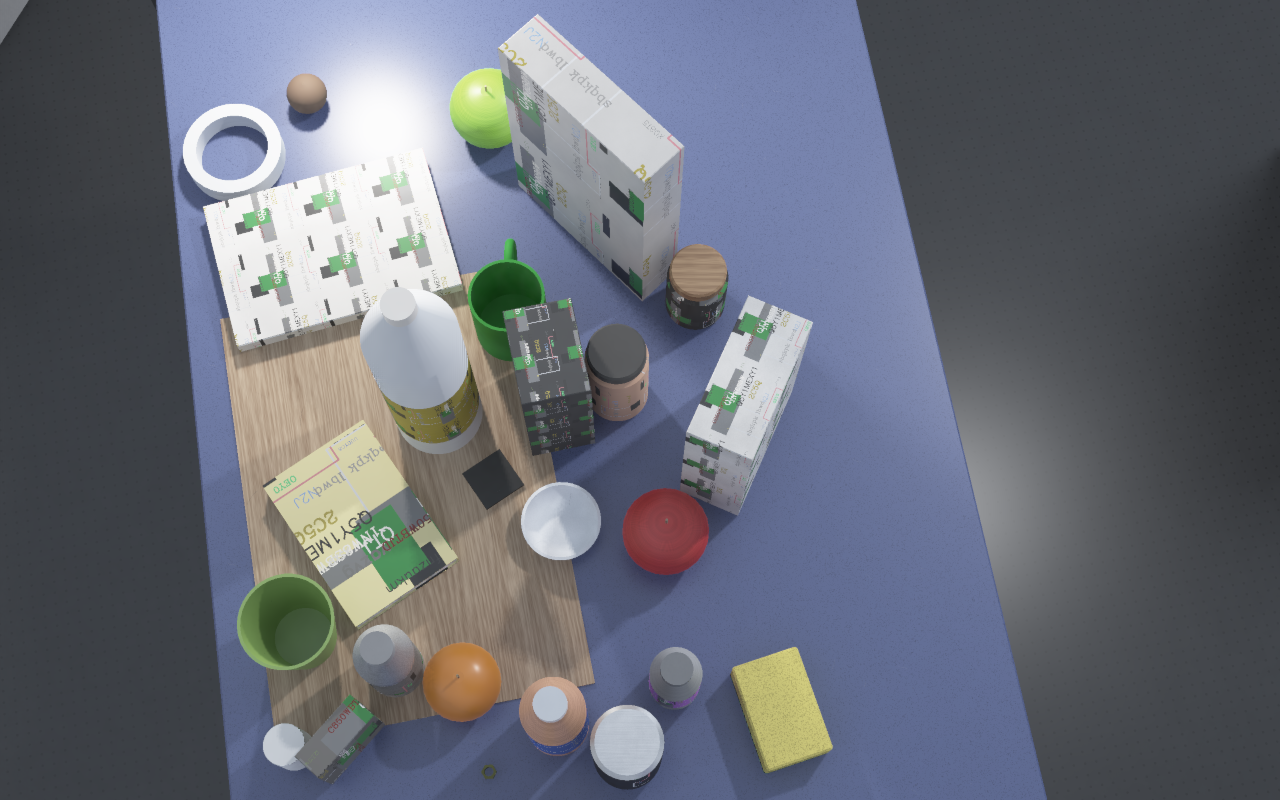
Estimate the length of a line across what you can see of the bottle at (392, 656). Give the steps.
Actual span: about 5.3 cm
Opposite edges: (367, 682), (409, 640)
Span in pixels = sqrt((409 - 367)^2 + (682 - 640)^2) = 59 px
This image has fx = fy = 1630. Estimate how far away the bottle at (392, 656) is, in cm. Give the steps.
Distance = focal length * actual span / span in pixels = 1630 * 5.3 / 59 = 146.4 cm
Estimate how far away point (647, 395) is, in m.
1.654
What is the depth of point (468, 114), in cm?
168.8
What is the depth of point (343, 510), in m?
1.611
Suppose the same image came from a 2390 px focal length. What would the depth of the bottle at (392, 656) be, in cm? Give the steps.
Distance = focal length * actual span / span in pixels = 2390 * 5.3 / 59 = 214.7 cm
